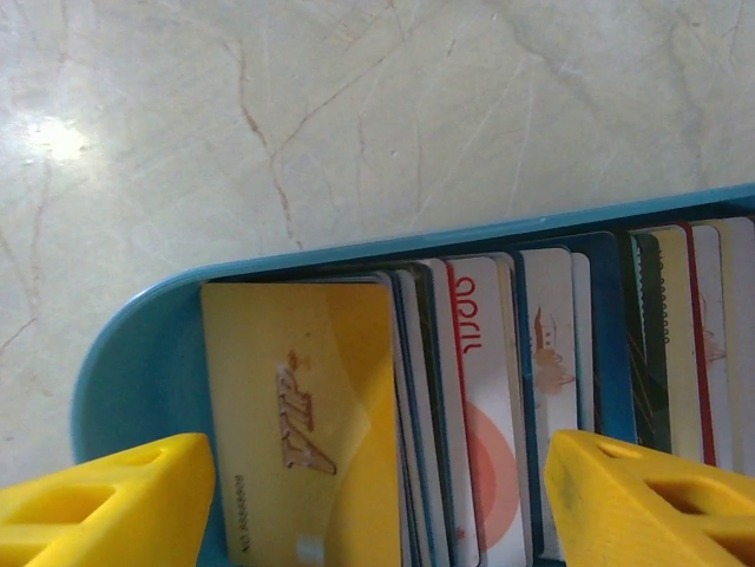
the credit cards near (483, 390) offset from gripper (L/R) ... right by 3 cm
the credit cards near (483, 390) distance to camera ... 12 cm
